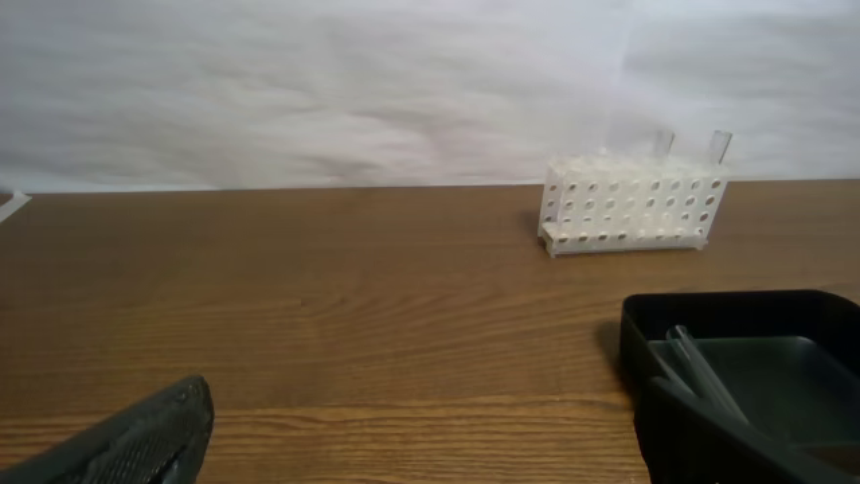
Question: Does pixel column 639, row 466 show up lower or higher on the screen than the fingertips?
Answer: lower

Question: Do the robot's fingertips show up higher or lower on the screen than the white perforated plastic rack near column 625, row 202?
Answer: lower

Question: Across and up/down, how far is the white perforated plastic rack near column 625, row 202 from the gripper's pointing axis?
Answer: 7.4 inches right and 3.4 inches down

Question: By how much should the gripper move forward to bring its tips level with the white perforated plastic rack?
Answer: 14.1 inches

